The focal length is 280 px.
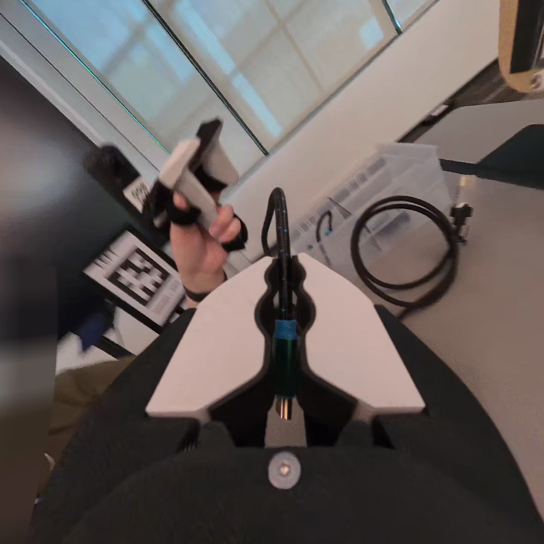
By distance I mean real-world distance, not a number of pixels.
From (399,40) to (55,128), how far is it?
272.7cm

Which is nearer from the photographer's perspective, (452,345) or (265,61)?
(452,345)

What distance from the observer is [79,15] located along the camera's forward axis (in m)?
2.328

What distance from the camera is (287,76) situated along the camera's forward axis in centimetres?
255.1

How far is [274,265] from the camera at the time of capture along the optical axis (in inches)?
4.78

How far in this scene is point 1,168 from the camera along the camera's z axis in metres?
1.346

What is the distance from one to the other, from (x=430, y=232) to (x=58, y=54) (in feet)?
10.538

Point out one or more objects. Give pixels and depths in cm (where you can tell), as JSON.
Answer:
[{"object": "marker board", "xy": [136, 277], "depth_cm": 93.2}, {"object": "grey table", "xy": [532, 339], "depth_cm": 23.5}, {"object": "black braided HDMI cable", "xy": [282, 223]}, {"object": "clear plastic bin", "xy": [399, 176]}]

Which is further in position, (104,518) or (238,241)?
(238,241)

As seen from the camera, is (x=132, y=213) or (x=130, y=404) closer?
(x=130, y=404)

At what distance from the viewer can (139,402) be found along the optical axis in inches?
2.66

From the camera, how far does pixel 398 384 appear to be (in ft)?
0.220

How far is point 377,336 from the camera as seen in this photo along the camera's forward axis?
8.1 centimetres

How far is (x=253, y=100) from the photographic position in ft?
8.598

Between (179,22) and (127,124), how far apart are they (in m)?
0.929

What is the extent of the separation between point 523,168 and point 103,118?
10.044 ft

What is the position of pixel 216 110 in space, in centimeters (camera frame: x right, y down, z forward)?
(-49.9, -149.4, 264.2)

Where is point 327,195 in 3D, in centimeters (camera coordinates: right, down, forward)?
(12.5, -16.8, 60.6)
